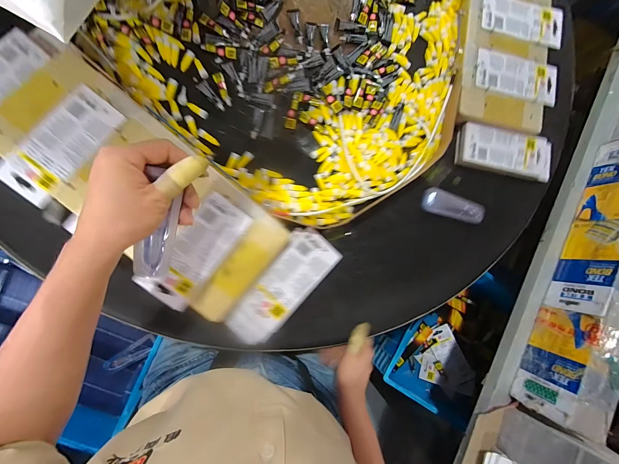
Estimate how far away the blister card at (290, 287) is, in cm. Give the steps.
Edge pixels: (324, 238), (236, 336)
True size ~ 20.0 cm
Size in pixels = sqrt((324 - 236)**2 + (336 - 238)**2) = 132 px
Focal length ~ 270 px
Depth = focal length * true size / size in pixels = 270 * 20.0 / 132 = 40.9 cm
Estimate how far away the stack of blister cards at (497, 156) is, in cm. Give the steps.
Edge pixels: (455, 142), (551, 161)
True size ~ 17.6 cm
Size in pixels = sqrt((551 - 455)**2 + (161 - 142)**2) = 98 px
Depth = focal length * true size / size in pixels = 270 * 17.6 / 98 = 48.5 cm
